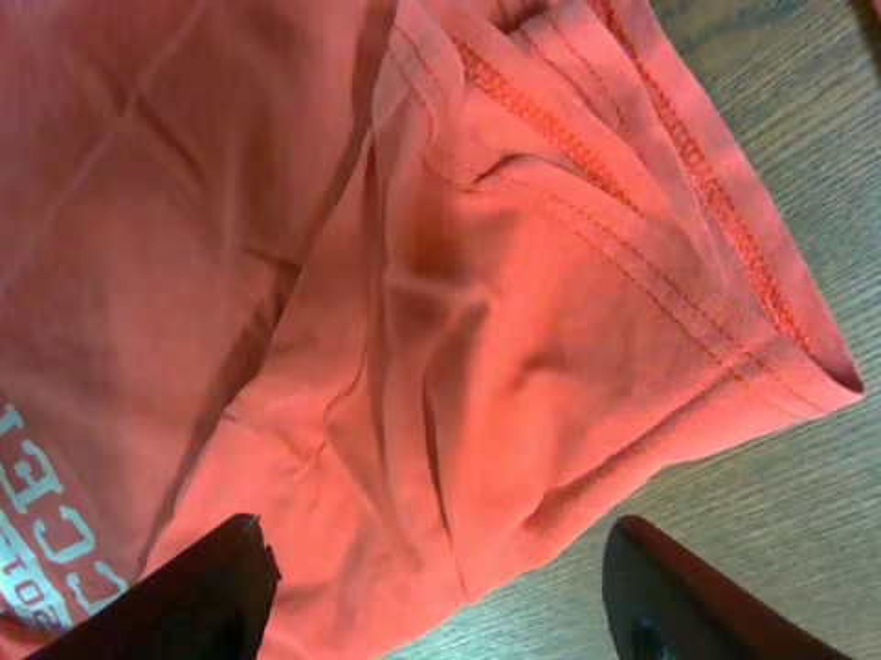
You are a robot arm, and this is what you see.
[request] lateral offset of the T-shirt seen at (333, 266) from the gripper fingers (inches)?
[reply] Left 1.4 inches.
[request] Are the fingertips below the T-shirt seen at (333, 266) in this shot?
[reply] Yes.
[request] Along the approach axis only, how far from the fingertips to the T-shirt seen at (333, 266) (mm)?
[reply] 121 millimeters.
